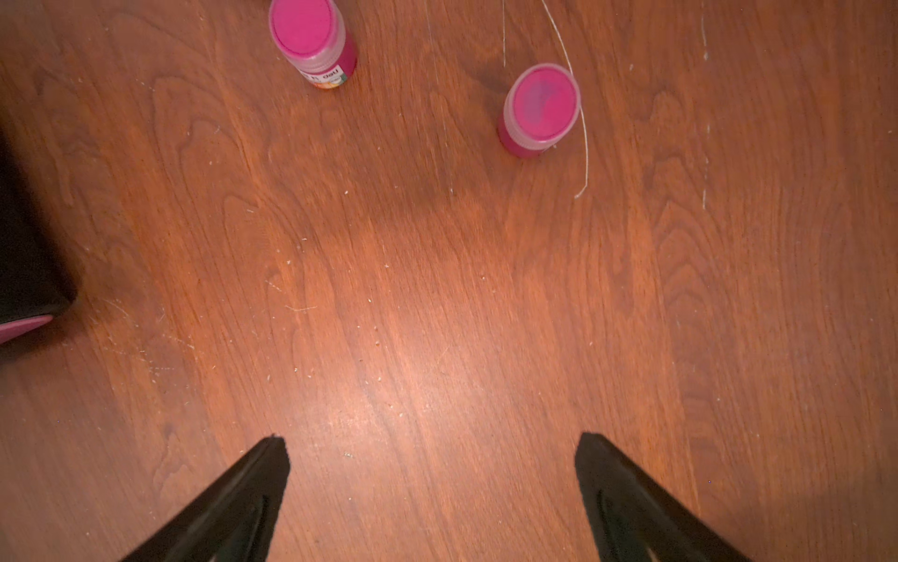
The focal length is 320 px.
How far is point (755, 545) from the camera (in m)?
0.21
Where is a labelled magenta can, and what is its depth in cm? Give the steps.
Position in the image: (313, 40)
Opposite edges: (283, 53), (344, 25)
Span in pixels = sqrt((344 - 283)^2 + (53 - 25)^2) = 67 px
Physical span: about 3.2 cm
Depth = focal length * physical span / span in pixels = 320 * 3.2 / 67 = 15.3 cm
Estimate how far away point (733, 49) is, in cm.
17.2
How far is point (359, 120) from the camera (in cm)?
18.3
